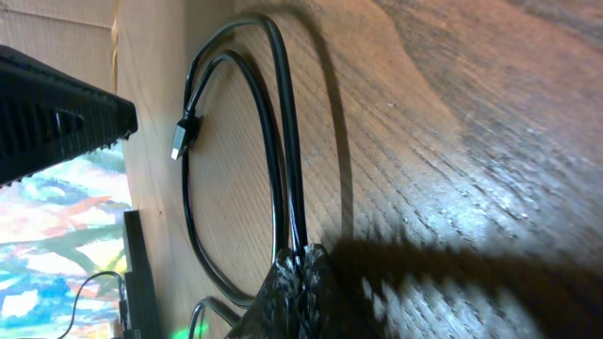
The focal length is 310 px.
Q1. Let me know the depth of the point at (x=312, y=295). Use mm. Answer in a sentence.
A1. The point at (x=312, y=295) appears at a camera distance of 67 millimeters.

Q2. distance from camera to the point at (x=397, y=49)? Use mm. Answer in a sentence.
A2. The camera is separated from the point at (x=397, y=49) by 67 millimeters.

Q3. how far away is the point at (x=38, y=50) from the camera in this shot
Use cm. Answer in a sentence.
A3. The camera is separated from the point at (x=38, y=50) by 57.9 centimeters.

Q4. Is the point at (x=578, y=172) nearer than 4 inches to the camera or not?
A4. yes

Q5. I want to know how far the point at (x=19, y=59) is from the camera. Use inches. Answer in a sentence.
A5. Relative to the camera, the point at (x=19, y=59) sits at a depth of 5.3 inches.

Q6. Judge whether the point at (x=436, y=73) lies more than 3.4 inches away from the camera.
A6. no

